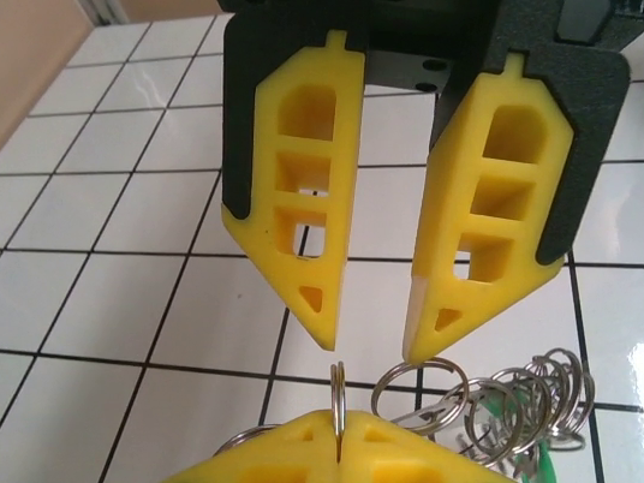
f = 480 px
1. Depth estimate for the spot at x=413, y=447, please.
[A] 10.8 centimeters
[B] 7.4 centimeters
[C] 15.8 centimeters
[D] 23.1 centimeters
[B] 7.4 centimeters
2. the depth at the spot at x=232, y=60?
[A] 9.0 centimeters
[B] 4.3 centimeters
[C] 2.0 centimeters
[A] 9.0 centimeters
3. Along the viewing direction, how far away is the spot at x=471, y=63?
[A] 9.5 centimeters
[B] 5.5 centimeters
[A] 9.5 centimeters
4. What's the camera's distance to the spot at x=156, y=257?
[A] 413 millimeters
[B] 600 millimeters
[A] 413 millimeters
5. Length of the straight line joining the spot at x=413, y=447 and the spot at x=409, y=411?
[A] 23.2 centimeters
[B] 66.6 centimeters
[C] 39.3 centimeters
[A] 23.2 centimeters
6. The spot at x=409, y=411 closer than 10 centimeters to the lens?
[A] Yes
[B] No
[B] No
